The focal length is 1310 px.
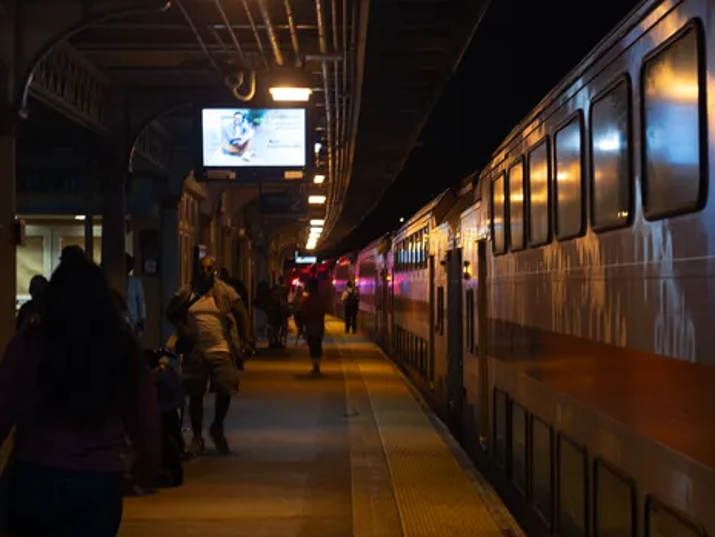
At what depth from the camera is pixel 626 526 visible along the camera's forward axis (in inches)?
206

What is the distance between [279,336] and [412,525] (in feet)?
78.0

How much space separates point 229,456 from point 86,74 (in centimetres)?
590

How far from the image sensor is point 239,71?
1584cm

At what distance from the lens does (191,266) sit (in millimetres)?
25771

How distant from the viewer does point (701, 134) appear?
4.10 metres

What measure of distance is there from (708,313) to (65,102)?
11.7 metres

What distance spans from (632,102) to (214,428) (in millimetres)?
8053

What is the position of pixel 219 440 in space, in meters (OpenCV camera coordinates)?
(-1.30, 1.62, 12.52)

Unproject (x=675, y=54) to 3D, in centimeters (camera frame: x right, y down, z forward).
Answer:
(109, -73, 445)

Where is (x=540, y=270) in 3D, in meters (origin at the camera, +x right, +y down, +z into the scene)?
(1.05, 0.01, 7.48)

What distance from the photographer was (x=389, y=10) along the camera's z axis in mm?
11470

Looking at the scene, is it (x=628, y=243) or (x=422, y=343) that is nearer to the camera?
(x=628, y=243)

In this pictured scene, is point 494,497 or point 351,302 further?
point 351,302

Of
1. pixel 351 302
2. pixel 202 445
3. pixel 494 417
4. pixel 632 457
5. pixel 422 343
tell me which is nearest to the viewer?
pixel 632 457

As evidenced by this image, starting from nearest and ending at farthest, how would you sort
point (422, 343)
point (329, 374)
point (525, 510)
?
point (525, 510) → point (422, 343) → point (329, 374)

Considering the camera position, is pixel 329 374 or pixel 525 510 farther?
pixel 329 374

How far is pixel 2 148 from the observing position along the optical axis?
10.6 metres

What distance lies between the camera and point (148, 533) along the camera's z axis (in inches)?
346

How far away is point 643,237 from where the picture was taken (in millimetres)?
4866

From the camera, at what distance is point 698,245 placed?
408 centimetres

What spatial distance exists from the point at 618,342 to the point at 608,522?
93 centimetres

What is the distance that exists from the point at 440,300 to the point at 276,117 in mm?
4713
